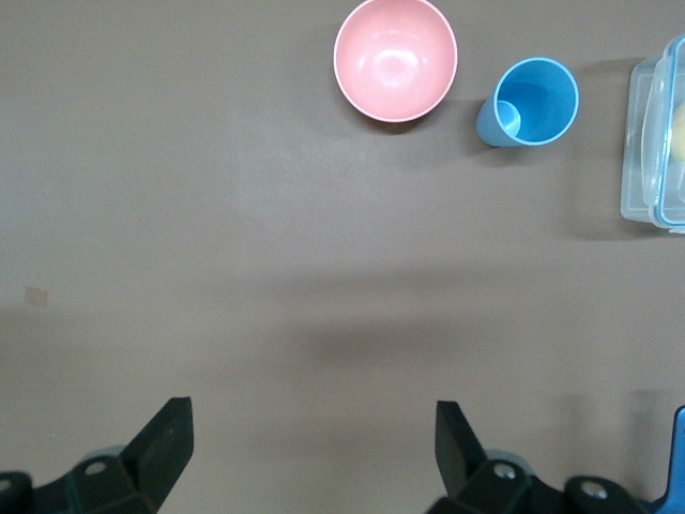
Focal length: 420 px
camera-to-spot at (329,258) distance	53.2 centimetres
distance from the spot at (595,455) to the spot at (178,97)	72.3 centimetres
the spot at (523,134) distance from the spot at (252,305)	39.7 centimetres
